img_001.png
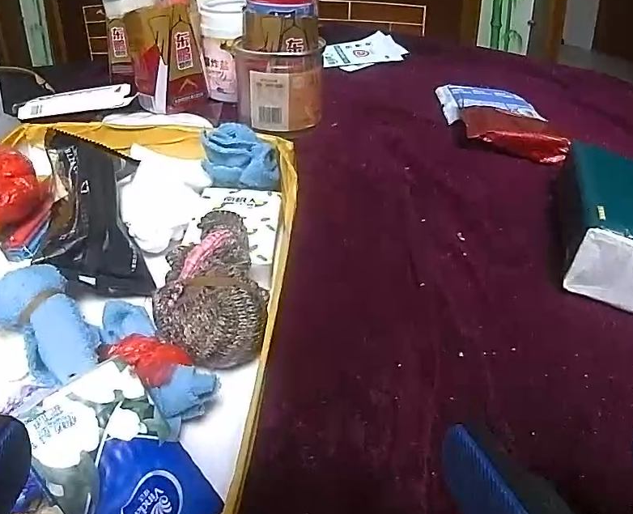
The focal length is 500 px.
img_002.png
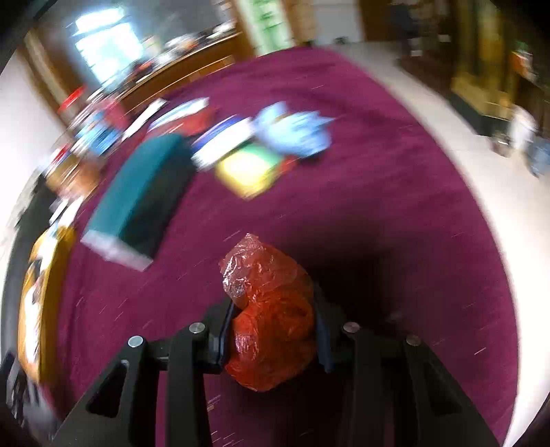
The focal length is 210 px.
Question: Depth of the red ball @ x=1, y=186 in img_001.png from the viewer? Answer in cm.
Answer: About 25.7 centimetres

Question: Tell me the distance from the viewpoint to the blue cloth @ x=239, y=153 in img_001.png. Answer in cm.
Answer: About 31.6 centimetres

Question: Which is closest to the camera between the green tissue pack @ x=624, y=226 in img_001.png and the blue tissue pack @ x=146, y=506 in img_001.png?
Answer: The blue tissue pack

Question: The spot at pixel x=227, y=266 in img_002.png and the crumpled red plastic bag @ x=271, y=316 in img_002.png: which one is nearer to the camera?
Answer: The crumpled red plastic bag @ x=271, y=316 in img_002.png

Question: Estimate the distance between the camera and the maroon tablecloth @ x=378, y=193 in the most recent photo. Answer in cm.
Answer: About 14.7 centimetres

